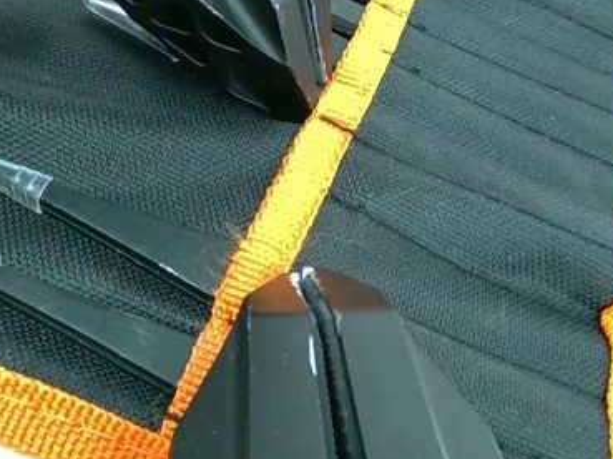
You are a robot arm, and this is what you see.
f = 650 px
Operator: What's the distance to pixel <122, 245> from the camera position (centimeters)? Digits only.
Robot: 10.2
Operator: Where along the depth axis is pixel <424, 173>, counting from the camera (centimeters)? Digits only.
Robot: 12.4
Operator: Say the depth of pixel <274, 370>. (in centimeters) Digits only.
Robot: 6.8
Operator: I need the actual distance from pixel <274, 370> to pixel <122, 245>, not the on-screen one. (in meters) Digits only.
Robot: 0.045
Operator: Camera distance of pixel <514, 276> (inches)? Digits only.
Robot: 4.6
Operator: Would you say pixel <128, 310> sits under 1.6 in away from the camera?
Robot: no
